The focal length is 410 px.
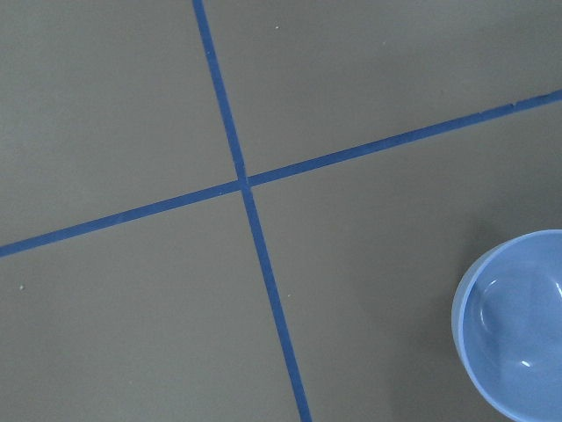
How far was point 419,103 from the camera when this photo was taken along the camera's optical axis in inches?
15.14

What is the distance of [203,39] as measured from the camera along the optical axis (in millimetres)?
392

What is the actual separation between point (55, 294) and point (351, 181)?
29.9 cm

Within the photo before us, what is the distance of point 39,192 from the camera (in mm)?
390

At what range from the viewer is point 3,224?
0.390 meters

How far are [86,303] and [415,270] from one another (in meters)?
0.310

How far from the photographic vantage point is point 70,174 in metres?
0.390

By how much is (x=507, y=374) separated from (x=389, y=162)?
0.705ft

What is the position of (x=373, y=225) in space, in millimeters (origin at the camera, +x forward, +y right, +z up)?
(381, 86, -11)

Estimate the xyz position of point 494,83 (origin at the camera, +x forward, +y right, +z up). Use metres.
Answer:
(0.383, 0.201, 0.123)

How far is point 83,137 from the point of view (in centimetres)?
39.2

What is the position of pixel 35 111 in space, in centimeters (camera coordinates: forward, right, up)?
(39.4, -23.8, 9.9)

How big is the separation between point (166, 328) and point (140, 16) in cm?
30.0

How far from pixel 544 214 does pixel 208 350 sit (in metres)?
0.337

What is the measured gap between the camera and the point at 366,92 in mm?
386

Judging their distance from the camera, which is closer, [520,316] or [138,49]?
[520,316]

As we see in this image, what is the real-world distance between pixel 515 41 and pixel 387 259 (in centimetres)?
23.9

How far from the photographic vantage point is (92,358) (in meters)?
0.383

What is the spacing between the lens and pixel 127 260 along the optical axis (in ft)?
1.265
